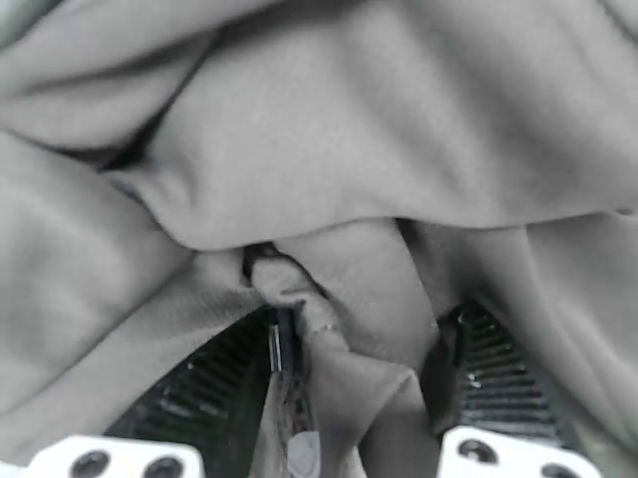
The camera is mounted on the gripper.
1. What's the 3D distance pixel (95, 305) to pixel (403, 179)?
about 9.5 centimeters
2. Of pixel (361, 331) and pixel (403, 179), which sits deeper in the scene?
pixel (361, 331)
3. distance from camera to pixel (345, 136)?
about 11.9 centimeters
4. What distance separates pixel (298, 55) from the camera?
about 11.5 centimeters
5. For this image, is the camera closer to pixel (95, 305) or not, when compared with pixel (170, 56)? (Y/N)
N
6. So how far away from us is pixel (468, 234) in this picture?
about 13.9 centimeters
